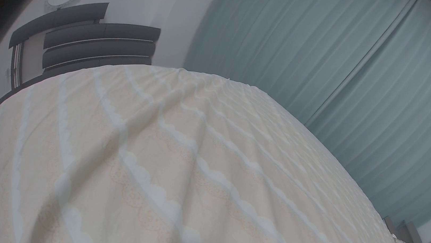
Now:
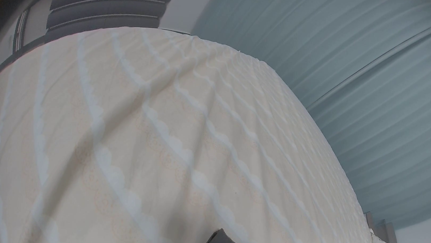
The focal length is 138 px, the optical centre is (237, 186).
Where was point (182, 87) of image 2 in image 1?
[167, 122]
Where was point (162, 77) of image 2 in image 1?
[143, 114]
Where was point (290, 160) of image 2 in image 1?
[302, 185]
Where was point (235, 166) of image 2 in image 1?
[238, 210]
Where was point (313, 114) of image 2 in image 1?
[314, 128]
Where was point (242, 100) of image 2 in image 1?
[238, 128]
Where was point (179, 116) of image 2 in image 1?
[162, 158]
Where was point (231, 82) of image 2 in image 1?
[224, 110]
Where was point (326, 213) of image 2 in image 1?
[350, 236]
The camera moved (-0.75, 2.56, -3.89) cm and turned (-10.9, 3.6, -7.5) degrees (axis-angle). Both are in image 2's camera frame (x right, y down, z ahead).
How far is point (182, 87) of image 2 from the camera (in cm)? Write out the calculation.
Match in image 1: (167, 122)
Lens distortion: too large to triangulate
Depth by eye ≈ 19.0 cm
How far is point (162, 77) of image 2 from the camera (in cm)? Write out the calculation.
Match in image 1: (143, 114)
Lens distortion: too large to triangulate
Depth by eye ≈ 16.9 cm
